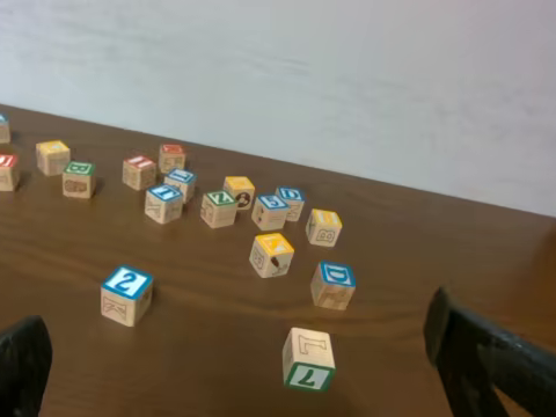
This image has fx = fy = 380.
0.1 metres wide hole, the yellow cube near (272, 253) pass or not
Yes.

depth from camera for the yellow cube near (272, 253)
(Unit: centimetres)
35.3 centimetres.

